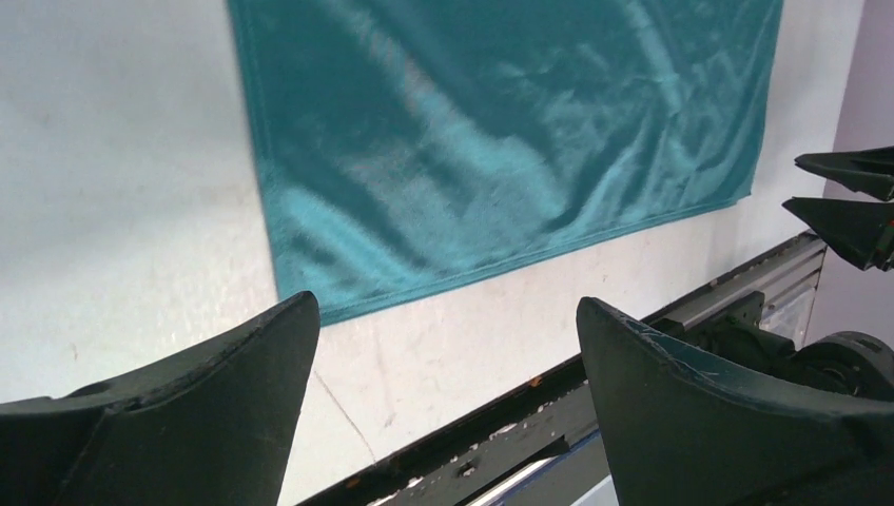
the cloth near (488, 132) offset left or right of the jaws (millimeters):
24 right
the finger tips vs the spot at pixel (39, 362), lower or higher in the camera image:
higher
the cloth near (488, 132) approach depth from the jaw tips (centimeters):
13.3
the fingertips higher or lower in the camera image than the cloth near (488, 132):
lower
